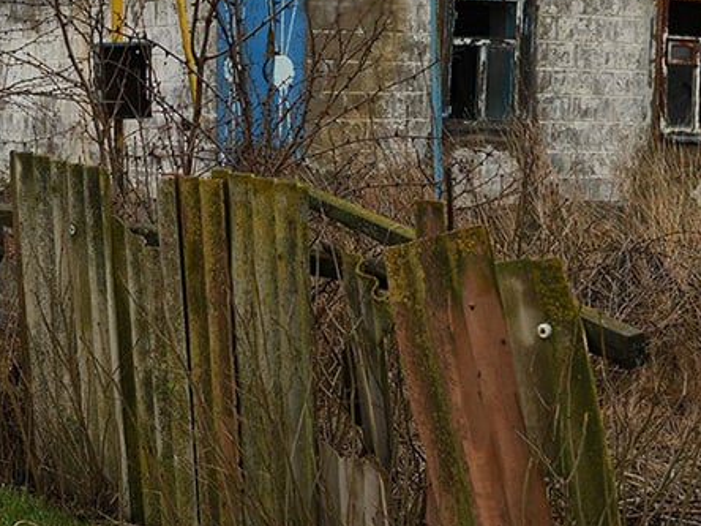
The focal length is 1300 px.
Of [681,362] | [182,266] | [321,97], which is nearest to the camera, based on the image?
[182,266]

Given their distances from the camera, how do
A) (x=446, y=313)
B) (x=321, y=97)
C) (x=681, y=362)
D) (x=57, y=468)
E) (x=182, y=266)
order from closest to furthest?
(x=446, y=313) < (x=182, y=266) < (x=57, y=468) < (x=681, y=362) < (x=321, y=97)

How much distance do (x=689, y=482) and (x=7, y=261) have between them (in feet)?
8.96

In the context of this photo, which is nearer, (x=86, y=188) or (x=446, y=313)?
(x=446, y=313)

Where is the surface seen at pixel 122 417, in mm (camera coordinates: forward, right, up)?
(4155, -725, -489)

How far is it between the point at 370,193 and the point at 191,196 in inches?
97.8

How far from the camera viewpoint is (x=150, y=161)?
558 centimetres

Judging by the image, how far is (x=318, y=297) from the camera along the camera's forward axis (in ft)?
13.2

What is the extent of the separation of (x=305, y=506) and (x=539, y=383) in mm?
967

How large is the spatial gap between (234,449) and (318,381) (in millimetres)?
312

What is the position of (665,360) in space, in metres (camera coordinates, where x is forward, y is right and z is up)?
(6.01, 1.38, -0.42)

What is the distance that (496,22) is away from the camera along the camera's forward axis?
1128cm

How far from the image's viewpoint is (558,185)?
734 cm

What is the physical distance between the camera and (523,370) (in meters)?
2.95

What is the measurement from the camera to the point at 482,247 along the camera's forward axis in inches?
117

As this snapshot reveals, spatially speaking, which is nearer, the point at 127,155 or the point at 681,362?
the point at 127,155

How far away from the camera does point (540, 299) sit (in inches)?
114

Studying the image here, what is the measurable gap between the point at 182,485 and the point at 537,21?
8130 millimetres

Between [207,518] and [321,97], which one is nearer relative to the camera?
[207,518]

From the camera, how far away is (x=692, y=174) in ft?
38.1

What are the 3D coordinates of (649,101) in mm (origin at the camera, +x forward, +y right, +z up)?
(12090, 2709, 1480)

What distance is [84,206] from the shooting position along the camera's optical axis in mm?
4136

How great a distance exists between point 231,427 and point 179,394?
9.8 inches
